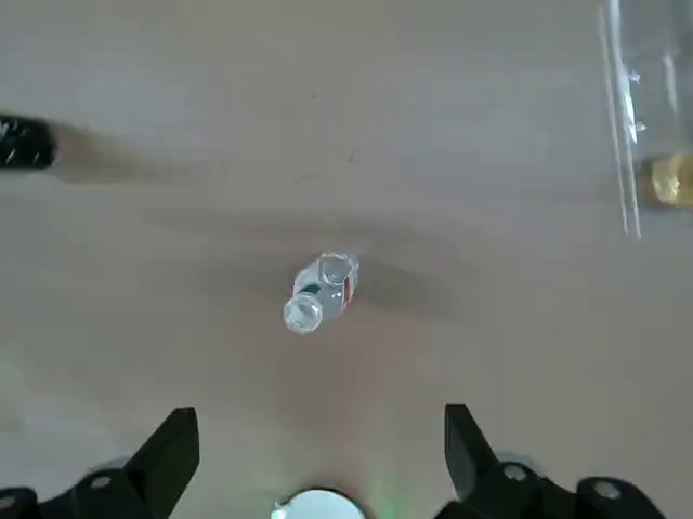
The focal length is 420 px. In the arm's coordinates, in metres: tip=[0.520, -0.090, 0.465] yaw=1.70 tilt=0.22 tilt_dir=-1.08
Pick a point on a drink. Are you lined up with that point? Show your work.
Drink: at (326, 285)
Where the gripper would land: (409, 238)
Gap right in the image ≈ -0.090 m
Gap up in the image ≈ -0.043 m
Image right, in the arm's axes = (cos(yaw), sin(yaw)) = (cos(1.70), sin(1.70)) = (-0.129, 0.992)
Image up, in the arm's axes = (-sin(yaw), cos(yaw)) = (-0.992, -0.129)
Move = gap right × image right + gap up × image up = -0.090 × (-0.129, 0.992) + (-0.043) × (-0.992, -0.129) = (0.054, -0.084) m
Goal = tip + move = (0.520, -0.090) + (0.054, -0.084) = (0.574, -0.174) m
Length of the move = √(0.054² + (-0.084)²) = 0.100 m
Lined up (within 0.02 m)? 0.100 ≥ 0.02, so no
